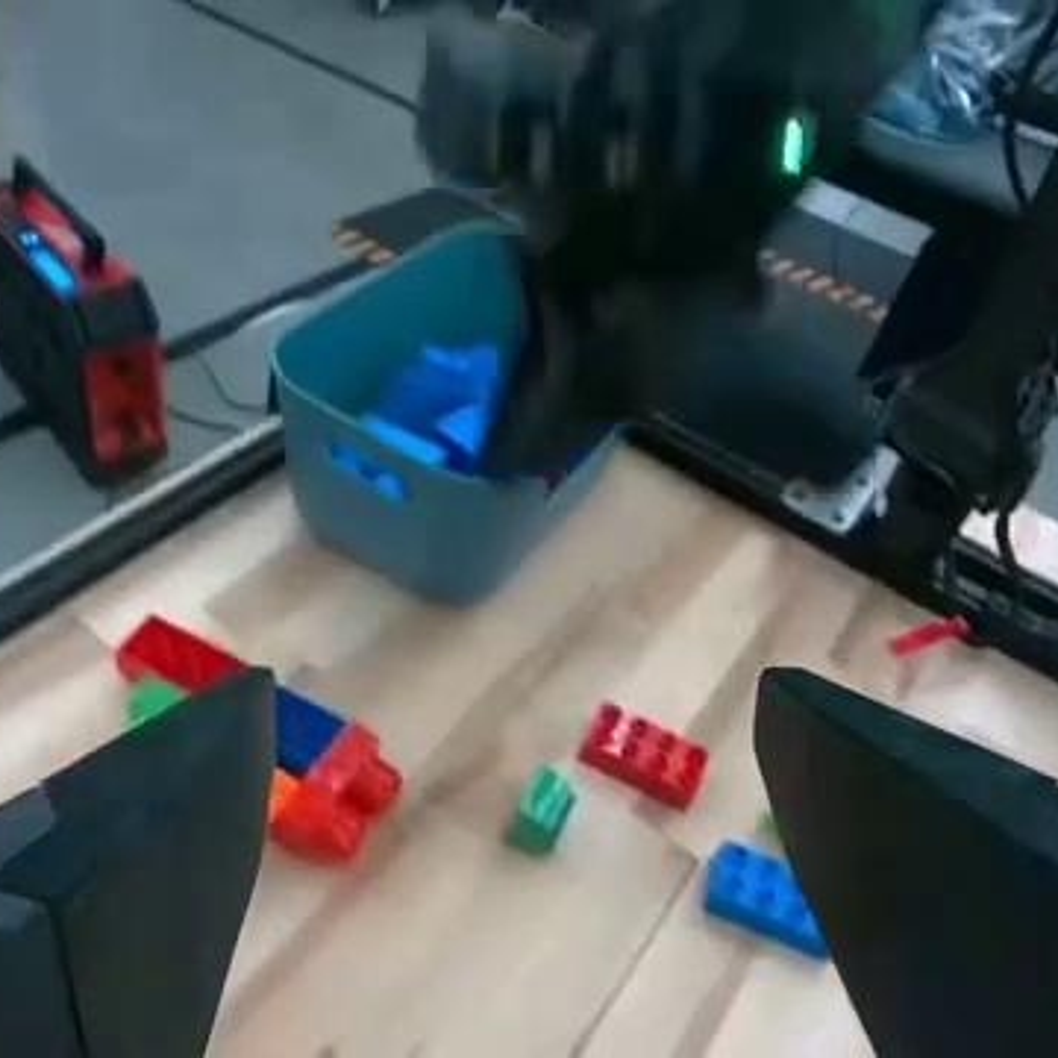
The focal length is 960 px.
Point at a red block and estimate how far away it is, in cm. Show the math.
Location: (633, 750)
Edge pixels: (592, 729), (700, 783)
Apparent span = √((700 - 592)² + (783 - 729)²) = 121 px
Physical span ≈ 6.2 cm
Depth = focal length × physical span / apparent span = 960 × 6.2 / 121 = 49.2 cm
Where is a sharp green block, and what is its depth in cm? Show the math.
Location: (548, 803)
Edge pixels: (524, 852), (559, 774)
Apparent span = √((559 - 524)² + (852 - 774)²) = 85 px
Physical span ≈ 4.2 cm
Depth = focal length × physical span / apparent span = 960 × 4.2 / 85 = 47.4 cm
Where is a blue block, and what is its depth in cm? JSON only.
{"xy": [756, 897], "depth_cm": 45.7}
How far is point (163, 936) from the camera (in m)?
0.075
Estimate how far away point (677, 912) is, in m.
0.466
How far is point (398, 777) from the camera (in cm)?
47.3
